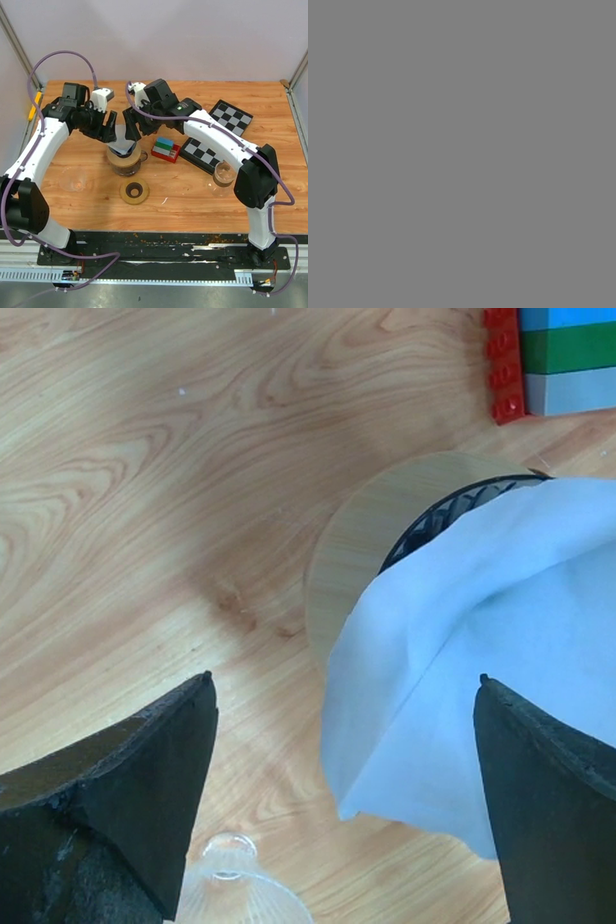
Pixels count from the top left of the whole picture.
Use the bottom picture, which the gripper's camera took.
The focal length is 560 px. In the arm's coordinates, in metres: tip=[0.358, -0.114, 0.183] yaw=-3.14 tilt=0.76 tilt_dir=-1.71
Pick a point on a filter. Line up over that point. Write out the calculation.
Filter: pixel (555, 630)
Spot straight below the gripper: (345, 685)
Error right in the picture ≈ 0.057 m
Error up in the picture ≈ 0.015 m
Picture right, in the arm's axes = (cos(yaw), sin(yaw)) = (cos(-3.14), sin(-3.14)) = (-1.000, -0.002)
Picture up, in the arm's axes = (-sin(yaw), cos(yaw)) = (0.002, -1.000)
Move = error right * picture right + error up * picture up = 0.057 * (-1.000, -0.002) + 0.015 * (0.002, -1.000) = (-0.057, -0.015) m
New position = tip + move = (0.358, -0.114) + (-0.057, -0.015) = (0.301, -0.129) m
Distance to move = sqrt((-0.057)^2 + (-0.015)^2) = 0.059 m
Lined up to begin with (within 0.02 m)? 0.059 >= 0.02, so no
